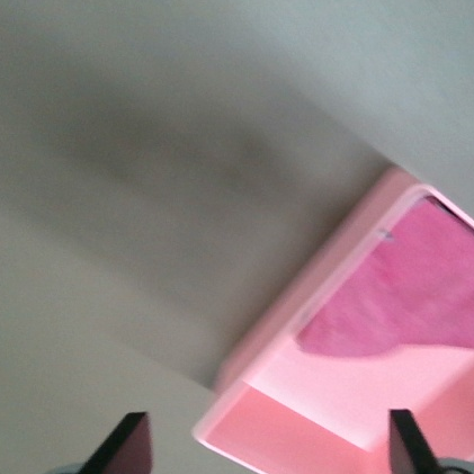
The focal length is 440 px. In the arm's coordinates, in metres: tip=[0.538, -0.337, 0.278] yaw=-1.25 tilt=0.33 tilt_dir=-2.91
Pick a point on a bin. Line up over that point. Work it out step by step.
Bin: pixel (275, 327)
Where the gripper would land: (293, 196)
Offset right in the picture ~ -0.016 m
Offset up in the picture ~ -0.101 m
Picture right, in the arm's axes = (cos(yaw), sin(yaw)) = (cos(-1.25), sin(-1.25)) = (0.315, -0.949)
Picture up, in the arm's axes = (-sin(yaw), cos(yaw)) = (0.949, 0.315)
Move = offset right * picture right + offset up * picture up = -0.016 * (0.315, -0.949) + (-0.101) * (0.949, 0.315) = (-0.101, -0.017) m
Target = tip + move = (0.538, -0.337) + (-0.101, -0.017) = (0.437, -0.354) m
Length of the move = sqrt((-0.101)**2 + (-0.017)**2) = 0.102 m
Lined up before moving (within 0.02 m)? 0.102 >= 0.02, so no
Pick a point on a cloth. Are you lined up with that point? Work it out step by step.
Cloth: pixel (417, 288)
Where the gripper would land: (293, 196)
Offset right in the picture ~ 0.125 m
Offset up in the picture ~ -0.093 m
Picture right, in the arm's axes = (cos(yaw), sin(yaw)) = (cos(-1.25), sin(-1.25)) = (0.315, -0.949)
Picture up, in the arm's axes = (-sin(yaw), cos(yaw)) = (0.949, 0.315)
Move = offset right * picture right + offset up * picture up = 0.125 * (0.315, -0.949) + (-0.093) * (0.949, 0.315) = (-0.049, -0.148) m
Target = tip + move = (0.538, -0.337) + (-0.049, -0.148) = (0.489, -0.485) m
Length of the move = sqrt((-0.049)**2 + (-0.148)**2) = 0.156 m
Lined up (within 0.02 m)? 0.156 >= 0.02, so no
